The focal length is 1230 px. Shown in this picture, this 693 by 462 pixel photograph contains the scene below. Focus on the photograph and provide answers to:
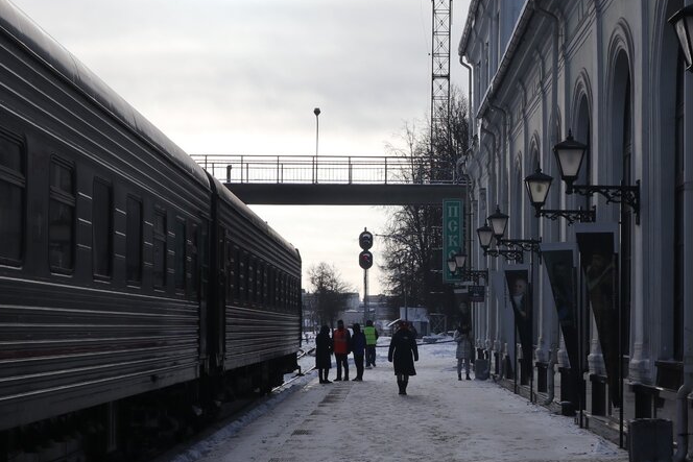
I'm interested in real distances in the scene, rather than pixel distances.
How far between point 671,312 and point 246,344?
8220 millimetres

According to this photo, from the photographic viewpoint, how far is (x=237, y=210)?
19.0 meters

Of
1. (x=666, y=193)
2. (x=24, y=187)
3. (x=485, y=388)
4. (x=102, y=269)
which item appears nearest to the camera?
(x=24, y=187)

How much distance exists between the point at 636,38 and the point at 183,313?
653 centimetres

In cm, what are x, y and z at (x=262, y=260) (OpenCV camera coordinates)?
(-154, 54, 2279)

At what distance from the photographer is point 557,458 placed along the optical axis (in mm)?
13294

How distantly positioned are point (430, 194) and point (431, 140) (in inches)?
936

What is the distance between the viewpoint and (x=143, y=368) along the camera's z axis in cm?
1188

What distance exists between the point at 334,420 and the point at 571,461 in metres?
6.55

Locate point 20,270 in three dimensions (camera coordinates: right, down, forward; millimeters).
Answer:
(-2092, 261, 8104)

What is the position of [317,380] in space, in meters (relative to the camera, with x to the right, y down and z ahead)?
(-0.80, 4.15, 34.20)

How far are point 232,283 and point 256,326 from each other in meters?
3.35

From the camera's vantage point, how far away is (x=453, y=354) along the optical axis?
5900cm

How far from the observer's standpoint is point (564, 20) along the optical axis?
70.2 feet

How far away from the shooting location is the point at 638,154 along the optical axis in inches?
591

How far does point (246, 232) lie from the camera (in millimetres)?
20298

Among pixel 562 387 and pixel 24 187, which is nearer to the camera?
pixel 24 187

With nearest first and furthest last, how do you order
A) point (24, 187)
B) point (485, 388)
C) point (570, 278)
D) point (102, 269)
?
point (24, 187) < point (102, 269) < point (570, 278) < point (485, 388)

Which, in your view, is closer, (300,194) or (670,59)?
(670,59)

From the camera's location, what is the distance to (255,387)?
24296 mm

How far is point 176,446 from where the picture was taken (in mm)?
15214

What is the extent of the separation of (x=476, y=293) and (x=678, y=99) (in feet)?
67.7

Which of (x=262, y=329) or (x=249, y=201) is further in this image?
(x=249, y=201)
